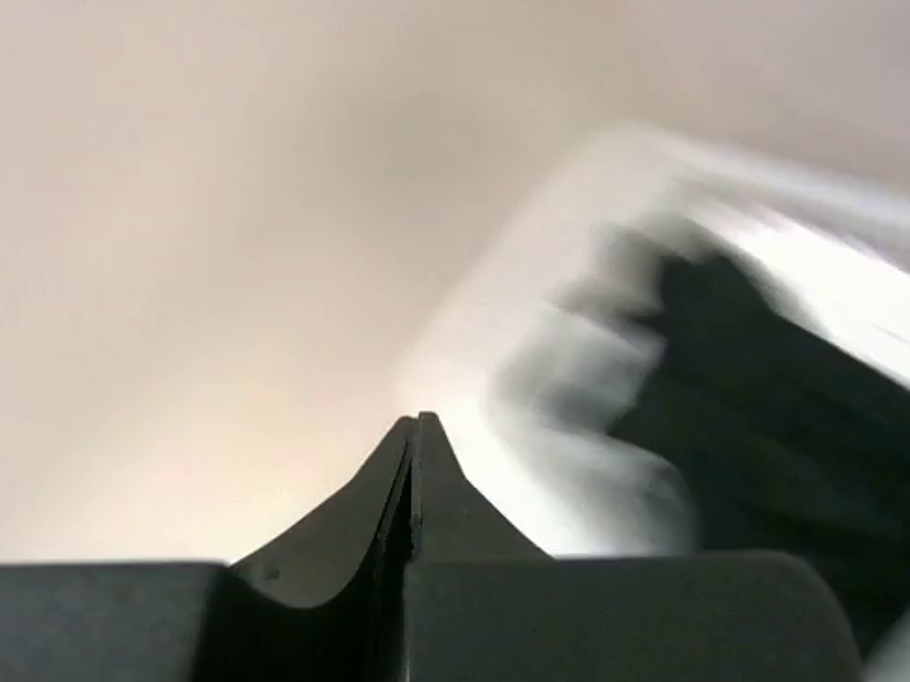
Question: how far forward must the claw go to be level with the blurred dark mass near (785,425)
Answer: 4.6 inches

Question: How far must I translate sideways so my jaws align with the blurred dark mass near (785,425)?
Answer: Right 6.9 inches

